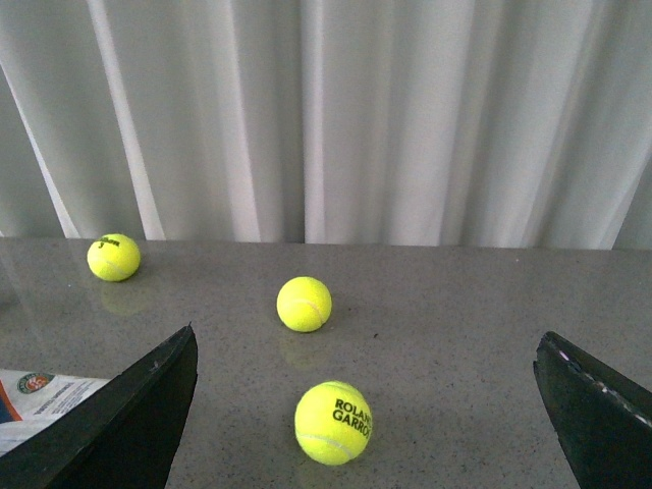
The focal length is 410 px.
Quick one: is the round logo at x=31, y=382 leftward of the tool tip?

yes

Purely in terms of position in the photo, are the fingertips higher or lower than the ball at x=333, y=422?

higher

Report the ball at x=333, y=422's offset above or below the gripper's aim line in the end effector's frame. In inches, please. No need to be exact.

9 inches down

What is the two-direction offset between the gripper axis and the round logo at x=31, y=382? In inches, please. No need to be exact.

11 inches left, 9 inches down

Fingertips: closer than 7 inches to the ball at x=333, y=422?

no

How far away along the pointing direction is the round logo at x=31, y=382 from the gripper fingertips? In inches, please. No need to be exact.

7 inches

